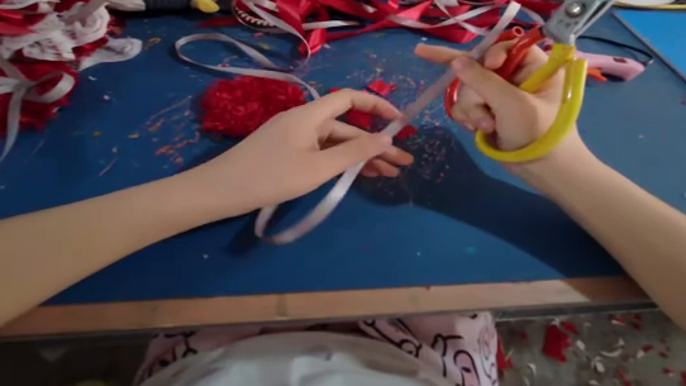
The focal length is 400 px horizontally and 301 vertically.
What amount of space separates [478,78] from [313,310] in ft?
0.708

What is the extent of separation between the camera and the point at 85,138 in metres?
0.310

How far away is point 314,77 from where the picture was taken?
13.98 inches

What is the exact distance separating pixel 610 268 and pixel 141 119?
0.381m

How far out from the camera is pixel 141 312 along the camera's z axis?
0.890 ft

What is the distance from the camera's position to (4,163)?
295mm

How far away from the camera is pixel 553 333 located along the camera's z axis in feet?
3.862

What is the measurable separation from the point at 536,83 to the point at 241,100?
0.743 feet

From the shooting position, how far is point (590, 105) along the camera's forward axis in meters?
0.388

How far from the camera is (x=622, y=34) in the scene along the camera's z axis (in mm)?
437

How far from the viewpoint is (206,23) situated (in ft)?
1.238

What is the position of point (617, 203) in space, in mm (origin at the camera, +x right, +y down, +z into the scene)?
(175, 8, 261)

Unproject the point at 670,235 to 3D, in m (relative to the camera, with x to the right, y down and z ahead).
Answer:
(0.201, 0.032, 0.259)

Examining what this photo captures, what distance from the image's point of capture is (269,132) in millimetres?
252

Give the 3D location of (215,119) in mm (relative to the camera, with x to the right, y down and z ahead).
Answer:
(-100, -76, 312)

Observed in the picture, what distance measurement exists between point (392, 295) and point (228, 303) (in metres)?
0.098

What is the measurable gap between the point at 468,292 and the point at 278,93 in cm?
23.8
